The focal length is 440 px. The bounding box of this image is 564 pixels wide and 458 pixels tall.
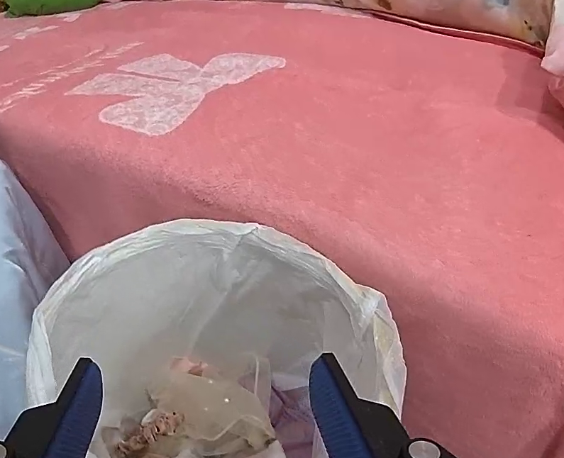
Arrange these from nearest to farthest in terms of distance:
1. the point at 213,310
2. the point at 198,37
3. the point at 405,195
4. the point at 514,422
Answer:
the point at 514,422, the point at 405,195, the point at 213,310, the point at 198,37

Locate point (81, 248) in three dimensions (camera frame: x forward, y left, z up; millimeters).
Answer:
(530, 260, -23)

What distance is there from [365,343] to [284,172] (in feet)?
0.546

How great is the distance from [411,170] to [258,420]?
10.33 inches

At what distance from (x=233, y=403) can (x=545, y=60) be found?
498 millimetres

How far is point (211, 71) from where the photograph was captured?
573mm

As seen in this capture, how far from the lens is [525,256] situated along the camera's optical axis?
316 mm

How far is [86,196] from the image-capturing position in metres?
0.468

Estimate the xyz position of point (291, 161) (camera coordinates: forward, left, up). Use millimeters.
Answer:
(401, -10, 62)

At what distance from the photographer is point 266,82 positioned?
1.766 ft

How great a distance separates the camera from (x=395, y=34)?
2.391ft

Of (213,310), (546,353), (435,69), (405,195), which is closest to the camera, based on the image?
(546,353)

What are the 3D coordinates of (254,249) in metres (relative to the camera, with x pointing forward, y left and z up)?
(0.360, 0.023, -0.016)

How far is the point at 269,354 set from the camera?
42.1cm

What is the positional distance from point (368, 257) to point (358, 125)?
18.8 centimetres

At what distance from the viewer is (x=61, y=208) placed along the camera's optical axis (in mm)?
513

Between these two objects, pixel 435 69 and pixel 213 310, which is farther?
pixel 435 69

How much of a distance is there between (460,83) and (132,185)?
46.0 centimetres

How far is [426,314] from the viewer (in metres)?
0.308

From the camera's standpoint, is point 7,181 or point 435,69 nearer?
point 7,181

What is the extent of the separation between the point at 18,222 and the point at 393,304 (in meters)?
0.381

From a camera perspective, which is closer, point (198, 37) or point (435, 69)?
point (435, 69)

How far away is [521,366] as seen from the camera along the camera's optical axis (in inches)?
10.94
